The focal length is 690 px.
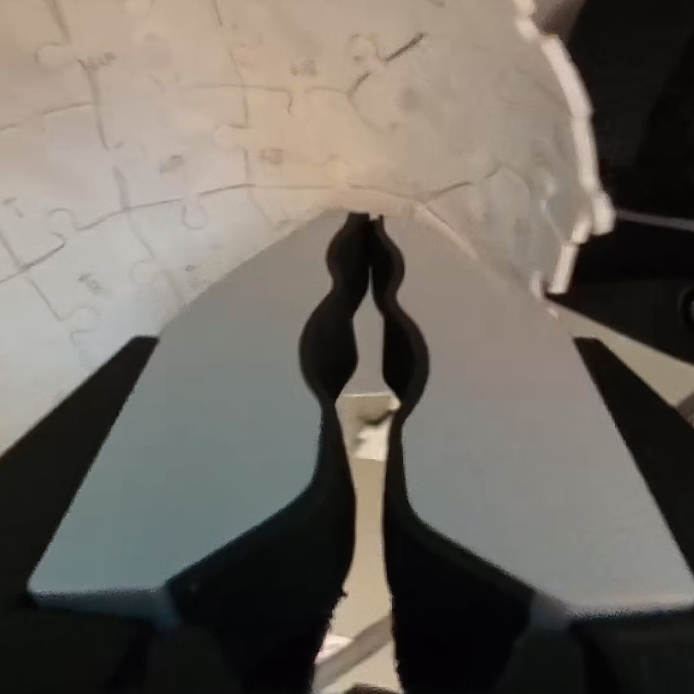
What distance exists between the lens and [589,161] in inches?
3.57

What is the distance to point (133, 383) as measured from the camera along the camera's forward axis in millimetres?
88

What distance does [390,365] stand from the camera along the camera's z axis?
105 millimetres

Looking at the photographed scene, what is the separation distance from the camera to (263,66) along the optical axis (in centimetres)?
11.9

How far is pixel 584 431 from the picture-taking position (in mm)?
81

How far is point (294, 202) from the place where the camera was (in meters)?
0.145
